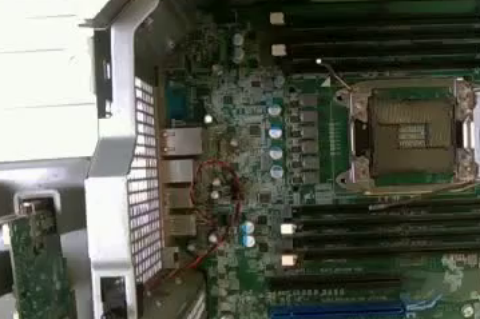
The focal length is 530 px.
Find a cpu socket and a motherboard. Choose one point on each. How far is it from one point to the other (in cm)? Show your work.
Cpu socket: at (413, 130), depth ≈ 35.4 cm
Motherboard: at (367, 155), depth ≈ 35.4 cm
Difference across the image ≈ 3.6 cm
Depth difference = 35.4 − 35.4 = 0.0 cm
Distance = √(difference across the image² + depth difference²) = √(3.6² + 0.0²) = 3.6 cm
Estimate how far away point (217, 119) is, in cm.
35.7
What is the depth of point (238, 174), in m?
0.36
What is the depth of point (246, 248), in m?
0.36
